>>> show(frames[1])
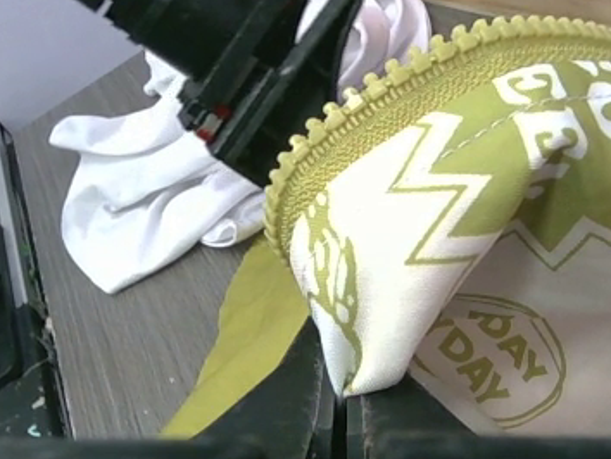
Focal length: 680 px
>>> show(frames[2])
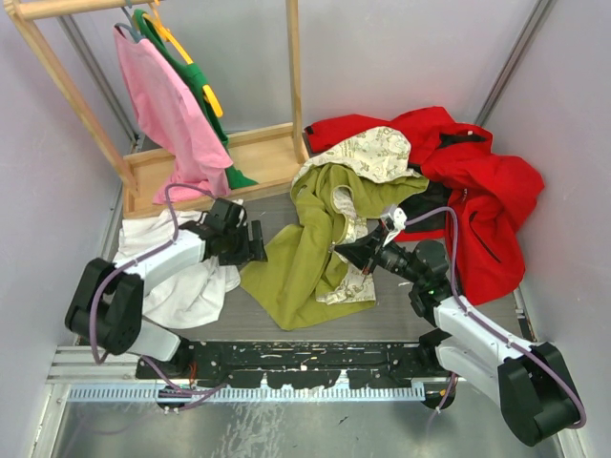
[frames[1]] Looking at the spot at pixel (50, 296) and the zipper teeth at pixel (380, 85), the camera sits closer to the zipper teeth at pixel (380, 85).
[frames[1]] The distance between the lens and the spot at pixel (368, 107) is 9.2 centimeters.
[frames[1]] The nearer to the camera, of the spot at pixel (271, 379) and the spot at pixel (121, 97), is the spot at pixel (271, 379).
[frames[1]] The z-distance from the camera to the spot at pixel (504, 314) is 11.4 centimeters.
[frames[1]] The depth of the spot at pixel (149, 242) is 48.9 centimeters.
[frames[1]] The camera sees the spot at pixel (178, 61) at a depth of 33.4 centimeters.
